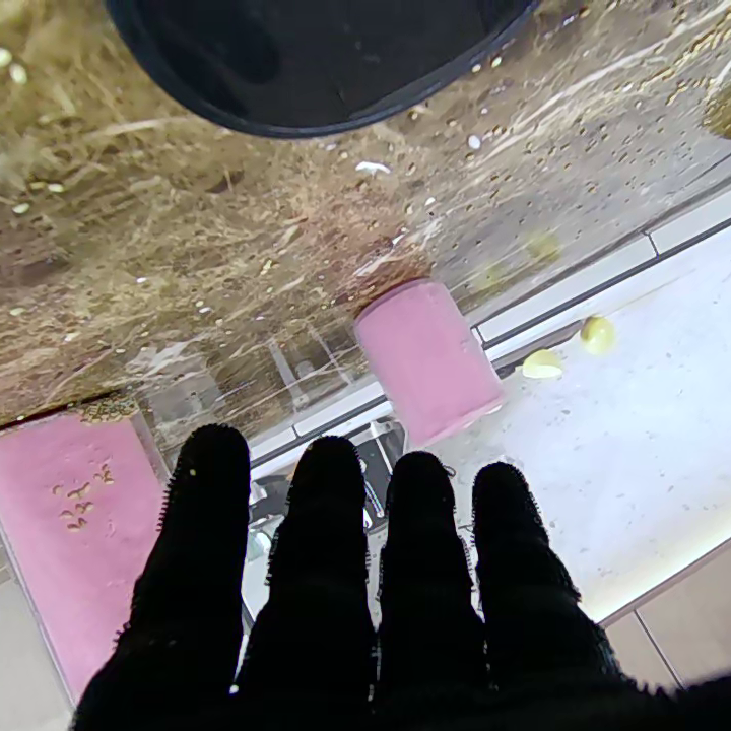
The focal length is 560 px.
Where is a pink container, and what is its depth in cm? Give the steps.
Position in the image: (428, 361)
Opposite edges: (391, 290), (463, 428)
Span in pixels = sqrt((463 - 391)^2 + (428 - 290)^2) = 156 px
Real span: about 8.0 cm
Distance from the camera = focal length * real span / span in pixels = 560 * 8.0 / 156 = 28.7 cm
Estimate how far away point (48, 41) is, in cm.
8.4
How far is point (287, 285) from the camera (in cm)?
21.7
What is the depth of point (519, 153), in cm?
21.5
